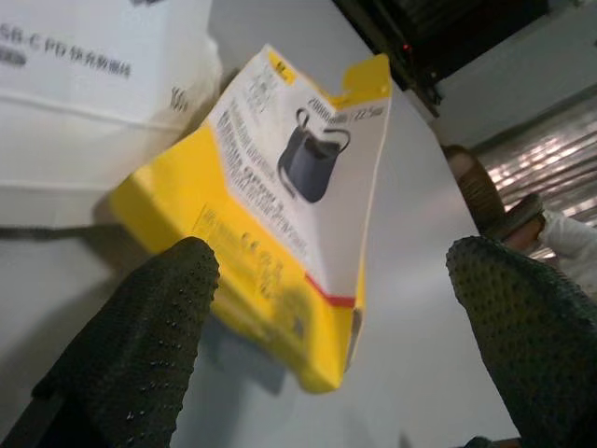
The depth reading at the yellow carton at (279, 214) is 159 mm.
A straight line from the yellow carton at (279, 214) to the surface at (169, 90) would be 65 mm long.
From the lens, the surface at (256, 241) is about 136 mm away.
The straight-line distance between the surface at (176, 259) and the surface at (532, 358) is 72 mm.
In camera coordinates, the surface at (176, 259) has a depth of 80 mm.
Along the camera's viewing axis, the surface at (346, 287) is 165 mm out.
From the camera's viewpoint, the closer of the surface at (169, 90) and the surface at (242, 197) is the surface at (169, 90).
